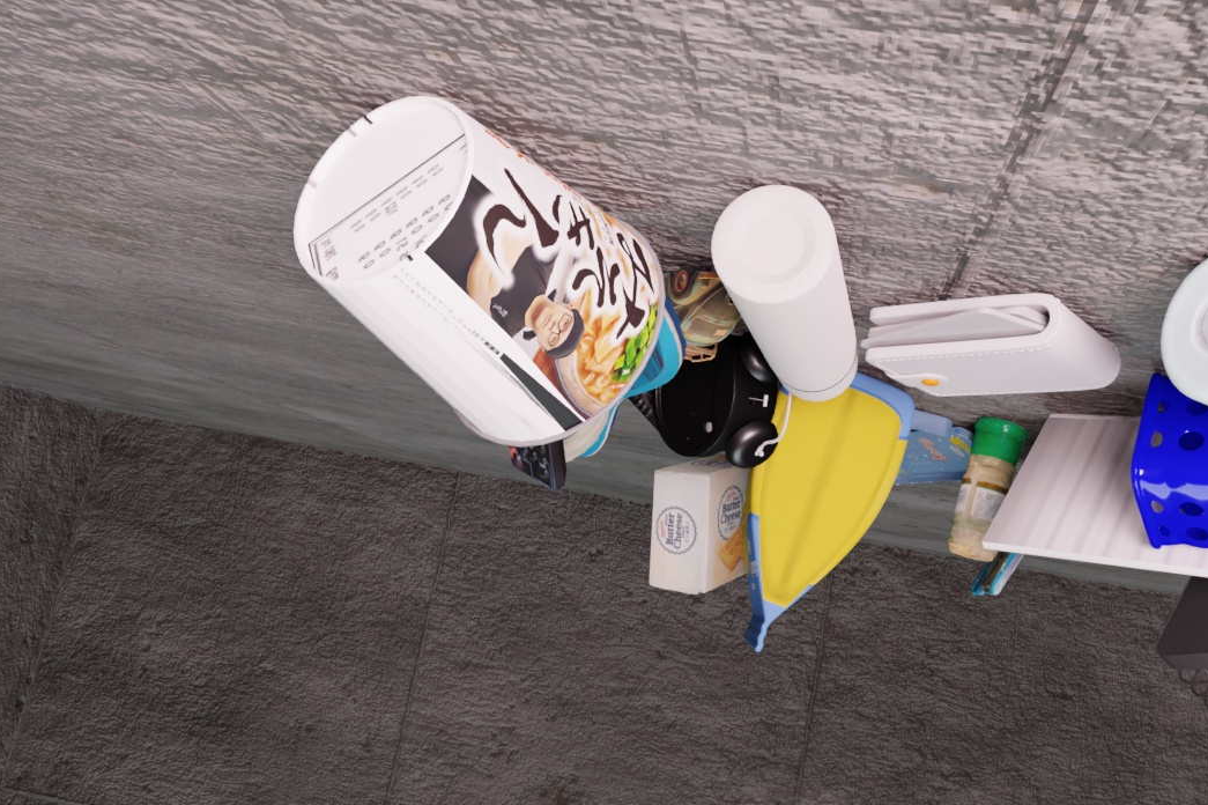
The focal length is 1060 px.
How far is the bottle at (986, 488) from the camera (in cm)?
84.4
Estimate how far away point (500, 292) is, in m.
0.397
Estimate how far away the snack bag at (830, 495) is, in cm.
79.9
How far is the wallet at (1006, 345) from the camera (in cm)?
56.8
